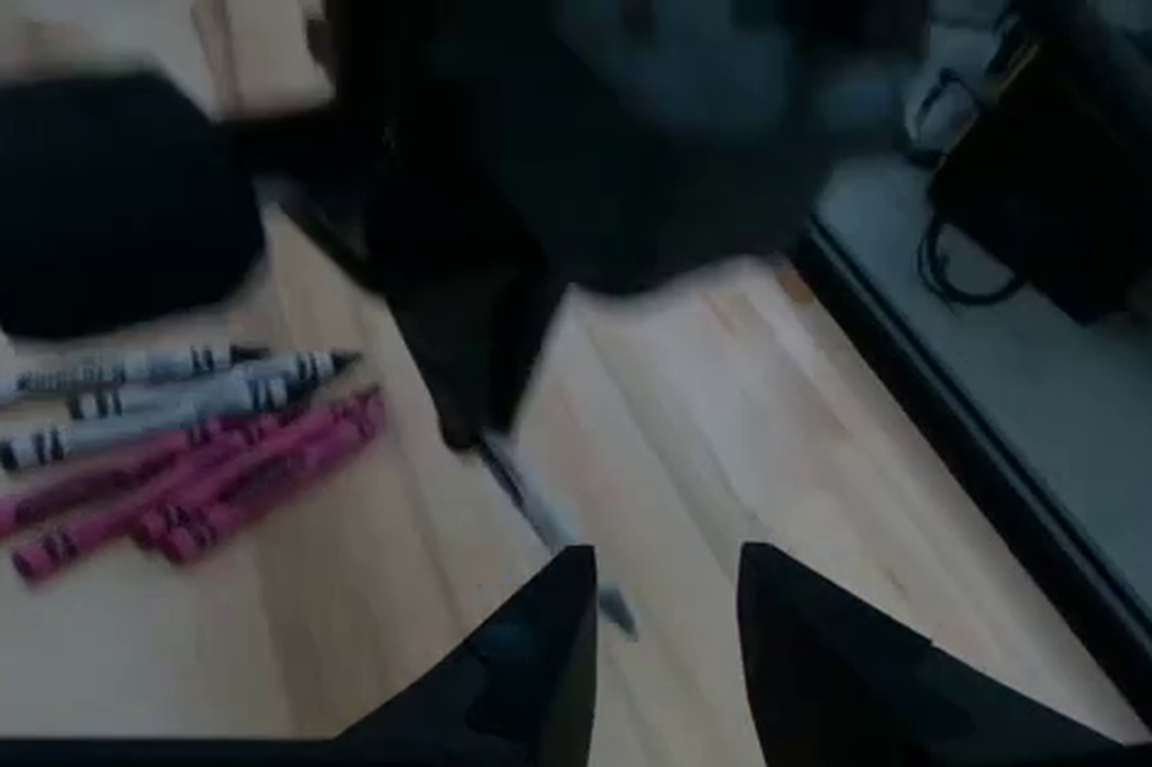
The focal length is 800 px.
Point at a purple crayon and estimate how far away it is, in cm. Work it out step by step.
Pixel: (198, 495)
Edge pixels: (133, 537), (375, 387)
Size in pixels = sqrt((375 - 133)**2 + (537 - 387)**2) = 285 px
Real size ~ 8.8 cm
Depth = focal length * real size / size in pixels = 800 * 8.8 / 285 = 24.7 cm
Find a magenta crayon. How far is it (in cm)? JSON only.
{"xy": [57, 549], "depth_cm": 21.0}
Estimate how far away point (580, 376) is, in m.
0.31
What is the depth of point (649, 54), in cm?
10.8
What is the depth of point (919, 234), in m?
2.19
